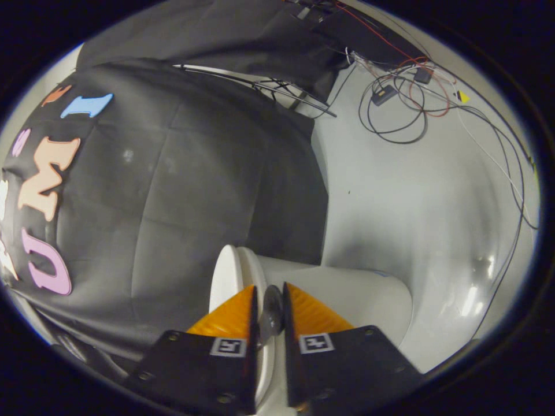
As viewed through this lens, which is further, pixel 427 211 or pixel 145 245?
pixel 145 245

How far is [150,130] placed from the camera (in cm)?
48.0

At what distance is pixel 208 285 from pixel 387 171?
0.646 m

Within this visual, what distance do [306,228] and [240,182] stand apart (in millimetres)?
300

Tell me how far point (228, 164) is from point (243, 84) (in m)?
0.522

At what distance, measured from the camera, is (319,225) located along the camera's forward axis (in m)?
0.696

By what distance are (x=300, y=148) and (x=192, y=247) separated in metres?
0.588

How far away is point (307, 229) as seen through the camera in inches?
26.79

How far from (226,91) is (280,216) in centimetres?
63.8

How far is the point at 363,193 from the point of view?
19.25 inches

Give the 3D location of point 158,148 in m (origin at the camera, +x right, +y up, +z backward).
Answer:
(-0.380, 0.225, -0.495)

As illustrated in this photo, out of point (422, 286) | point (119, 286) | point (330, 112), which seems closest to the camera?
point (422, 286)

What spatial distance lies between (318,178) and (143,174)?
2.086 ft

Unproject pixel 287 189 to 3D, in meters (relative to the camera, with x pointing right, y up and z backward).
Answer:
(0.034, 0.074, -0.663)

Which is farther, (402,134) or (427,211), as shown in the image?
(402,134)

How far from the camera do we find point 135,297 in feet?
1.410

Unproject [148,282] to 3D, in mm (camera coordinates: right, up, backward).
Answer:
(-412, -269, -458)

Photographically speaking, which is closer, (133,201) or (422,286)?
(422,286)

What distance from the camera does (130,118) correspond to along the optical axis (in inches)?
17.57

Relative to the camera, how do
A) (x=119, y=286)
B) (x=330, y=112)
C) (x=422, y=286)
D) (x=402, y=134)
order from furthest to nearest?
(x=330, y=112), (x=119, y=286), (x=402, y=134), (x=422, y=286)

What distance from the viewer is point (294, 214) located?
66.6 cm

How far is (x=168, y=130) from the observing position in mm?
508

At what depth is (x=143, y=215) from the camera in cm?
47.3
